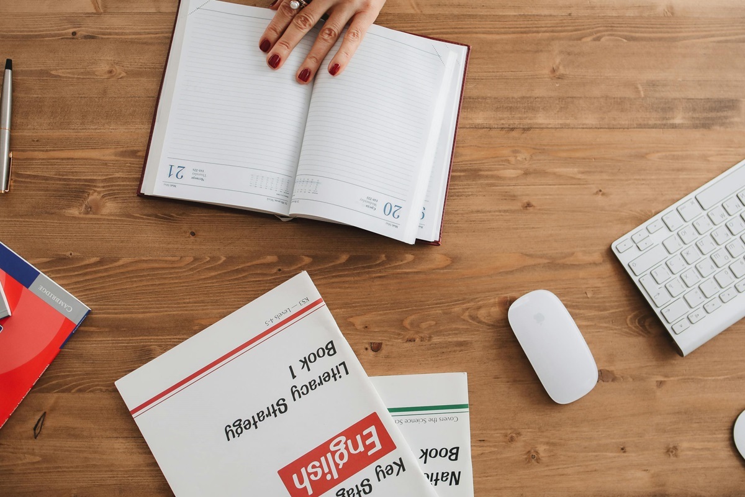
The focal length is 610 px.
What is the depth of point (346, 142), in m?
0.59
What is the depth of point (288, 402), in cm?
59.2
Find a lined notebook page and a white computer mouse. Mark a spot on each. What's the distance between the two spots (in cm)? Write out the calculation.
Lined notebook page: at (372, 136), depth ~ 59.9 cm
White computer mouse: at (554, 345), depth ~ 59.0 cm
Difference across the image ~ 26.6 cm
Depth difference = 59.9 - 59.0 = 0.9 cm
Straight-line distance = sqrt(difference across the image**2 + depth difference**2) = sqrt(26.6**2 + 0.9**2) = 26.6 cm
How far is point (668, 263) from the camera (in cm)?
61.7
